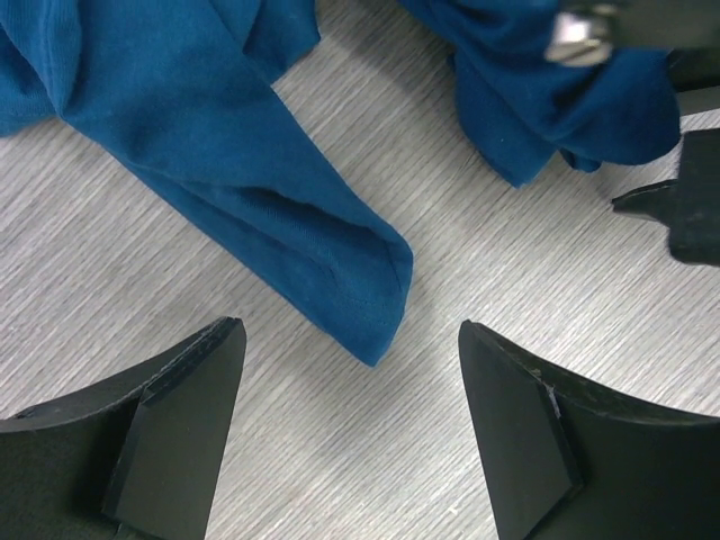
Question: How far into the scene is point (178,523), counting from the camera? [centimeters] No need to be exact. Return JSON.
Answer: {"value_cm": 9}

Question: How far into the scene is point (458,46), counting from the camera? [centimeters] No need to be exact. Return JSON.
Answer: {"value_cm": 15}

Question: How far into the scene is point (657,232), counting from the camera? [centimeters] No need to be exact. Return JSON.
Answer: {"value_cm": 19}

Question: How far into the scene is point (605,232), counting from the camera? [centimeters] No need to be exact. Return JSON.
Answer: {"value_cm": 19}

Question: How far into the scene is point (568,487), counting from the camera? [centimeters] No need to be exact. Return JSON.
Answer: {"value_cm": 7}

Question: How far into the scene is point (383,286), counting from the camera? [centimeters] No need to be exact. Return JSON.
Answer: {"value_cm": 17}

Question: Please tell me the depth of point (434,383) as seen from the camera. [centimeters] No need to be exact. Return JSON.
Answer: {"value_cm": 19}

